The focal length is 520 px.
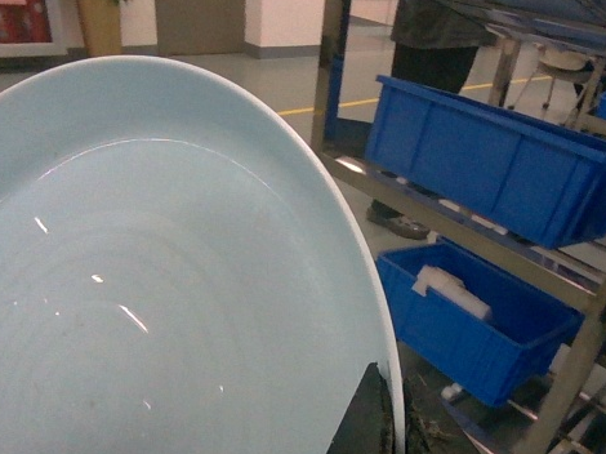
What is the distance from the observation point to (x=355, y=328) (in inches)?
3.82

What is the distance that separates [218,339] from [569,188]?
2.713 feet

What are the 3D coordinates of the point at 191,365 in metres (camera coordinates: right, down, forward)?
(-0.027, 0.033, 0.124)

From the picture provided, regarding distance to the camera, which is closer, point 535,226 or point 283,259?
point 283,259

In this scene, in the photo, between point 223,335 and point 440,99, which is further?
point 440,99

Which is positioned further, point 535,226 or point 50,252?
point 535,226

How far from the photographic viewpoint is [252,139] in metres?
0.124

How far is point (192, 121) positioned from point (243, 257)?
38 mm

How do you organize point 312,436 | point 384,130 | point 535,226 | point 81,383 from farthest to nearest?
point 384,130 > point 535,226 > point 81,383 > point 312,436

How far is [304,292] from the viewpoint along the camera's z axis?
115 mm

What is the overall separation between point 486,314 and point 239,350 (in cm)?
109.9

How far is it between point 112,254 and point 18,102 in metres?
0.047

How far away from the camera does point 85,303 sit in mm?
142

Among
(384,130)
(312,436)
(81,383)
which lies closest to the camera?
(312,436)

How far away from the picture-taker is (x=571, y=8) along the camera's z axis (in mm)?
810

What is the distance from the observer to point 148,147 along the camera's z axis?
0.476ft

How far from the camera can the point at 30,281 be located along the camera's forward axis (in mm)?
150

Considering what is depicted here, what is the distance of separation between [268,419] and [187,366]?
25 millimetres

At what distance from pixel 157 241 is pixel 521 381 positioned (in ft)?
3.871

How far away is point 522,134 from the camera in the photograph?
33.70 inches

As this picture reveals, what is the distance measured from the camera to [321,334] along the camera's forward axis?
0.359 feet

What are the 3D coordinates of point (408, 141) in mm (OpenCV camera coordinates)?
(211, -171, 1040)

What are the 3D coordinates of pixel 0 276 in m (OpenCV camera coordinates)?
(-0.086, 0.014, 0.152)
